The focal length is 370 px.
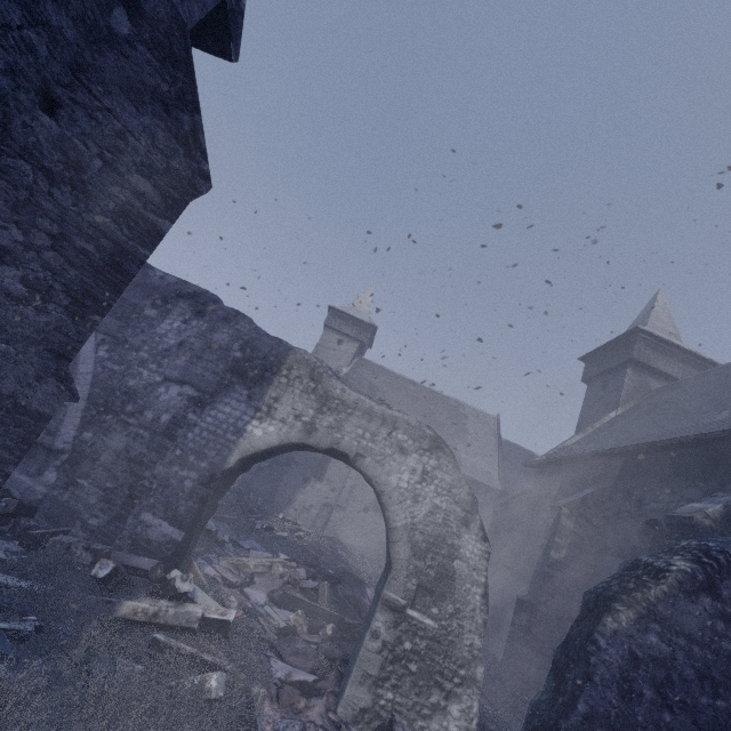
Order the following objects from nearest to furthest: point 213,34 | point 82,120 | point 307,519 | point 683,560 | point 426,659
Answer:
point 82,120 < point 683,560 < point 426,659 < point 213,34 < point 307,519

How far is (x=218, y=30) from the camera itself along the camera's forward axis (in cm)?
497

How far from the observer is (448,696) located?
14.7ft

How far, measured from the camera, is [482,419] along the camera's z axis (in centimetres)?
2884

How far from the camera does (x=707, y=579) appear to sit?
3.97 m

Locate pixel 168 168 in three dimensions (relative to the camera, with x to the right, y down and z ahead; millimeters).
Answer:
(-2215, -2215, 4109)

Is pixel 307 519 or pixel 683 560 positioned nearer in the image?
pixel 683 560

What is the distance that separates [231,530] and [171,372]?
822 centimetres

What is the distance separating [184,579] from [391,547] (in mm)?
2693

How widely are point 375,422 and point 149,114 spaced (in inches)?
188

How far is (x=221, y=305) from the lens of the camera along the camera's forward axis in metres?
6.74

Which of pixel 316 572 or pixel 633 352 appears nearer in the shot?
pixel 316 572

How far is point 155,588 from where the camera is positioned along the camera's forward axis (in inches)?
176

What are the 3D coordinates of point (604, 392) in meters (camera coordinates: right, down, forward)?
(12.14, 1.36, 18.55)

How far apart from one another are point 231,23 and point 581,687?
8.93 metres

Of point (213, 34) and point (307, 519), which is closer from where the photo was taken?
point (213, 34)

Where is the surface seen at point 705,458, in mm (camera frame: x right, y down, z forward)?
(8077, 2213, 8688)

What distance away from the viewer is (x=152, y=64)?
12.8 feet

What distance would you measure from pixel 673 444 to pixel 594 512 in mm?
3214

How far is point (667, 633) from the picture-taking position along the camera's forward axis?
150 inches

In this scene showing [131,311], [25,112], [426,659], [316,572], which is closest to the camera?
[25,112]

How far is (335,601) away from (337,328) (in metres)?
23.1

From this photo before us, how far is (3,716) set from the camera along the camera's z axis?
2.17 m
